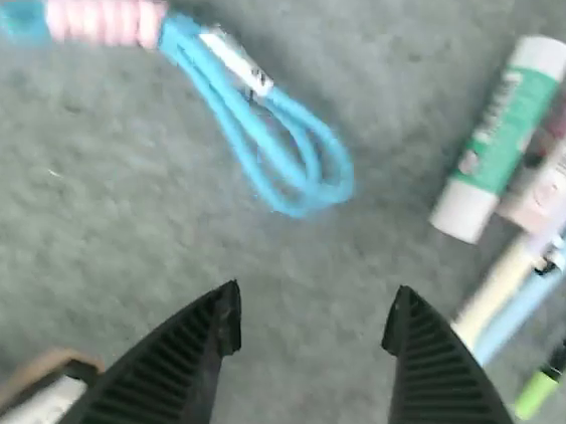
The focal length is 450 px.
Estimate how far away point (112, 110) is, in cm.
18.0
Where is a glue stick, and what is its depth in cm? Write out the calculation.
Position in the image: (500, 137)
Endpoints: (452, 235), (550, 38)
Span in the image = sqrt((550 - 452)^2 + (235 - 38)^2) = 220 px
True span ≈ 8.3 cm
Distance from the camera = focal length * true span / span in the image = 450 * 8.3 / 220 = 17.0 cm
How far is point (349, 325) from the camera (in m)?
0.21
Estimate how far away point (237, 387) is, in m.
0.22
